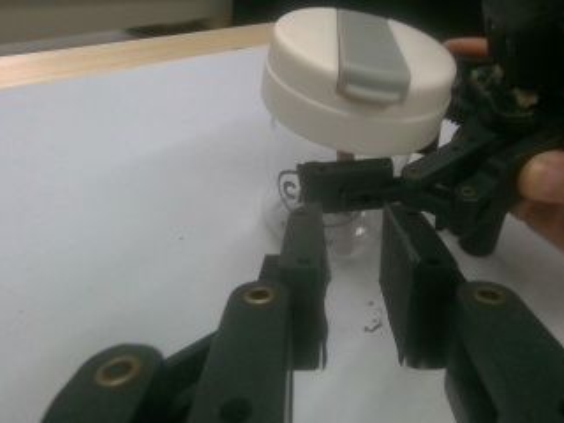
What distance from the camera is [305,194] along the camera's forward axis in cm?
15.7

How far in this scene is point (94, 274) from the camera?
0.197m

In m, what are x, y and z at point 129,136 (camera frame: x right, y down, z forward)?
(-0.107, -0.053, 0.281)

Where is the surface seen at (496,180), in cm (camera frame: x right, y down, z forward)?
(7.8, -1.1, 13.2)

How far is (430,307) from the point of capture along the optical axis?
0.242ft

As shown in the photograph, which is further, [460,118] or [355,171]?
[460,118]

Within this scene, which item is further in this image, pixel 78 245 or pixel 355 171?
pixel 78 245

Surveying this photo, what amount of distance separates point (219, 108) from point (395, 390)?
9.91 inches

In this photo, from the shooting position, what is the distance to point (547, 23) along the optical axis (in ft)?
0.413

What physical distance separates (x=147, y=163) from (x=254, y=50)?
227 mm

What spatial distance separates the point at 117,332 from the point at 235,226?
8.5 cm

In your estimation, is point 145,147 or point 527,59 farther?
point 145,147

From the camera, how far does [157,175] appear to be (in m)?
0.255

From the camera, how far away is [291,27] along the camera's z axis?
6.05 inches

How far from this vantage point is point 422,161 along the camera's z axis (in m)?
0.148

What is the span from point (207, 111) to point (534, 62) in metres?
0.241

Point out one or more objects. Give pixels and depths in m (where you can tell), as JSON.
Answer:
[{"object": "lid", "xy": [356, 80], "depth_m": 0.129}, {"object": "clear jar", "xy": [362, 238]}]

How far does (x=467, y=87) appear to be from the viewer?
0.182 metres
